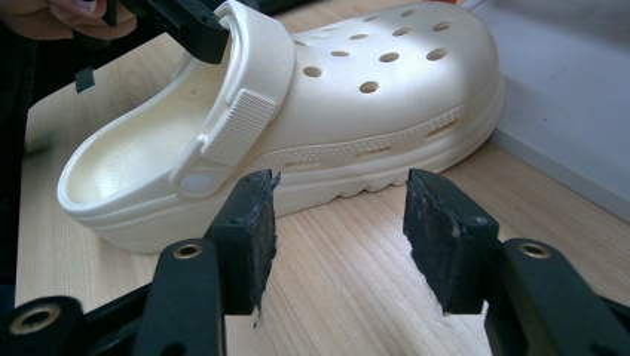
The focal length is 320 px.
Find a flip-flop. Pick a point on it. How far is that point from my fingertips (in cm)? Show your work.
Where the fingertips would meet: pixel (339, 202), depth: about 11.2 cm
Flip-flop: pixel (343, 103), depth: about 15.2 cm
Forward = object depth - fingertip depth = 15.2 - 11.2 = 4.0 cm
Right of the fingertips: about 0.5 cm
Down from the fingertips: about -4.4 cm
Distance = sqrt(forward^2 + right^2 + down^2) = sqrt(4.0^2 + 0.5^2 + (-4.4)^2) = 6.0 cm
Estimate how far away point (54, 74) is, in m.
0.37
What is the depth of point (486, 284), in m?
0.07
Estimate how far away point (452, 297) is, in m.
0.08
